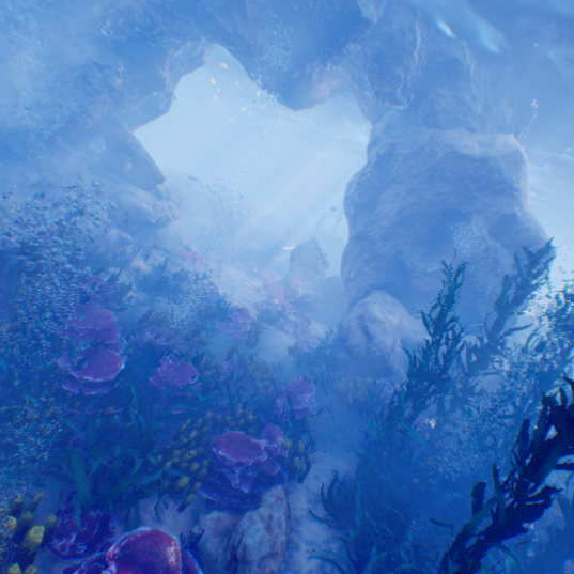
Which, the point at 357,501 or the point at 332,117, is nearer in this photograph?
the point at 357,501

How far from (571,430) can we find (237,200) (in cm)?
3115

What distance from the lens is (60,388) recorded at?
644 cm

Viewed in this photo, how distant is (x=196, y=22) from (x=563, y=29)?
12463 mm

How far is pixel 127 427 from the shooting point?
6.79m

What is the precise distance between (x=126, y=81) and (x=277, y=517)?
16.4 metres

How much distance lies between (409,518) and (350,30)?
1439 centimetres

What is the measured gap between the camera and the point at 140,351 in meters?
8.99

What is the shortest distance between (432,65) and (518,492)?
14125 millimetres

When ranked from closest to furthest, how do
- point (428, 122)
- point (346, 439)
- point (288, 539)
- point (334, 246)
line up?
point (288, 539) → point (346, 439) → point (428, 122) → point (334, 246)

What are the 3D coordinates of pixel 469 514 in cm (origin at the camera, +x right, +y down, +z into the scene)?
(390, 484, 701)

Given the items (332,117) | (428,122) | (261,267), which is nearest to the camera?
(428,122)

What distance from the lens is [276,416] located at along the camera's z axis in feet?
30.3

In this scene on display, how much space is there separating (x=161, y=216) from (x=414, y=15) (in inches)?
502

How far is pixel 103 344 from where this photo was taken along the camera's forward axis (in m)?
7.70

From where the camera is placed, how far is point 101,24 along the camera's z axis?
12.6 metres

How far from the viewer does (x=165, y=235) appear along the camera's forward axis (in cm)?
1879

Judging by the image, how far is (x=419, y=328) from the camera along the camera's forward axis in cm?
1329

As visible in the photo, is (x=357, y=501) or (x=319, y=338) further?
(x=319, y=338)

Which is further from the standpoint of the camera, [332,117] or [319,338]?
[332,117]

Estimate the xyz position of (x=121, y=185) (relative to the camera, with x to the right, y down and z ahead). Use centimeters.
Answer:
(-733, -449, 1562)

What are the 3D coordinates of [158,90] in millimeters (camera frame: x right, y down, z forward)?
(-5616, -8649, 15530)

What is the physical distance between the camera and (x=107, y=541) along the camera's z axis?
200 inches
